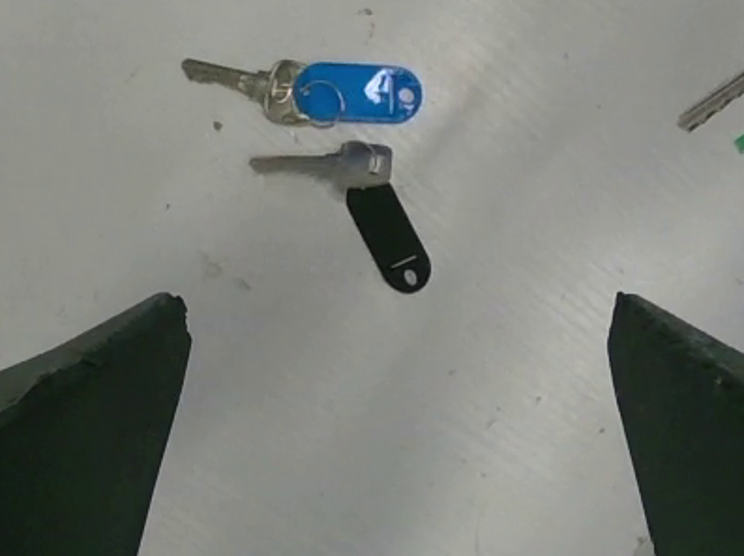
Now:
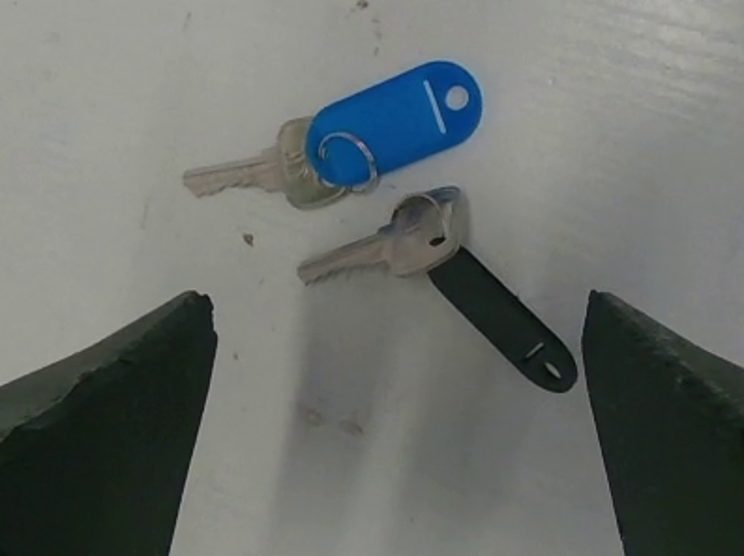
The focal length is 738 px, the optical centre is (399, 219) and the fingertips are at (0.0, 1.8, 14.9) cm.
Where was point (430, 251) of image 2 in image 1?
[366, 177]
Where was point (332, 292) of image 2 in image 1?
[268, 184]
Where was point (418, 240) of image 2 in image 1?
[360, 169]
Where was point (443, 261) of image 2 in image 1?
[368, 186]
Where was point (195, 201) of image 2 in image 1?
[185, 81]
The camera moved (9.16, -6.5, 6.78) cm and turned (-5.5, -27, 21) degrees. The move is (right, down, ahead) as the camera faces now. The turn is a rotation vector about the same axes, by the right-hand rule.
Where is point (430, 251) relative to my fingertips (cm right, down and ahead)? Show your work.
In image 1: (366, 177)
Lens distortion: small
Corrected for the turn = (366, 177) rotated by (5.5, 27, -21) degrees = (698, 46)
Shift in x = 698 - 430 = 268 px
Pixels from centre = 698 - 399 = 299 px
Depth = (focal length * move right - pixels from centre * move ahead) / shift = (738 * 9.16 - 299 * 6.78) / 268 = (6760.08 - 2027.22) / 268 = 4732.86 / 268 = 17.7 cm
Right of the camera = (x - centre x) * depth / focal length = (430 - 399) * 17.7 / 738 = 0.7 cm
Down from the camera = (y - centre y) * depth / focal length = (251 - 219) * 17.7 / 738 = 0.8 cm
From the fingertips = (right, down, depth) - fingertips = (0.7, 0.8, 17.7) - (0.0, 1.8, 14.9) = (0.7, -1.0, 2.8) cm
Between the fingers? no
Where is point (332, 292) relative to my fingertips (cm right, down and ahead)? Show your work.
In image 1: (268, 184)
Lens distortion: small
Corrected for the turn = (268, 184) rotated by (5.5, 27, -21) degrees = (598, 97)
Shift in x = 598 - 332 = 266 px
Pixels from centre = 598 - 399 = 199 px
Depth = (focal length * move right - pixels from centre * move ahead) / shift = (738 * 9.16 - 199 * 6.78) / 266 = (6760.08 - 1349.22) / 266 = 5410.86 / 266 = 20.3 cm
Right of the camera = (x - centre x) * depth / focal length = (332 - 399) * 20.3 / 738 = -1.8 cm
Down from the camera = (y - centre y) * depth / focal length = (292 - 219) * 20.3 / 738 = 2.0 cm
From the fingertips = (right, down, depth) - fingertips = (-1.8, 2.0, 20.3) - (0.0, 1.8, 14.9) = (-1.8, 0.2, 5.4) cm
Between the fingers? no
